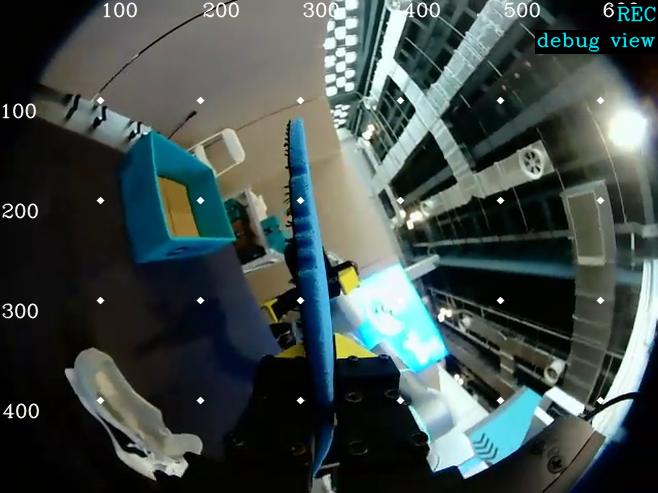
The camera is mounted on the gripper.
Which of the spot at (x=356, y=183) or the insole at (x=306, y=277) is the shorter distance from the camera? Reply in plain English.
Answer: The insole at (x=306, y=277) sits closer.
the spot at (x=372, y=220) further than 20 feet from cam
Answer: No.
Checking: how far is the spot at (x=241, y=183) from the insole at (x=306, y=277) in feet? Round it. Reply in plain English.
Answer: It comes to 9 feet.
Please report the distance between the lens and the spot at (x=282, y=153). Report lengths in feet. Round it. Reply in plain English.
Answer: I'd say 8 feet.
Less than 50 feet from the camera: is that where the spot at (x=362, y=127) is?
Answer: Yes.
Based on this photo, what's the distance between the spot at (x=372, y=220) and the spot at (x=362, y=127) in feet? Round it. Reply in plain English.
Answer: ~19 feet
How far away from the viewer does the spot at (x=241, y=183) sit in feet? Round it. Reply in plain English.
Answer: Approximately 8 feet.
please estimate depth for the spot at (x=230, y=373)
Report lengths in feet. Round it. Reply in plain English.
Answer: Estimated at 2 feet.
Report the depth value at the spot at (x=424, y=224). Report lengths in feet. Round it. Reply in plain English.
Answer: Close to 22 feet.
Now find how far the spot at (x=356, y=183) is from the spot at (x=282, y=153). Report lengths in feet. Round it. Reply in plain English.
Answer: Roughly 3 feet.
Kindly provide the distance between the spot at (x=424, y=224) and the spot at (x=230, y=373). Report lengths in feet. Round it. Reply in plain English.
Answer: Estimated: 24 feet.
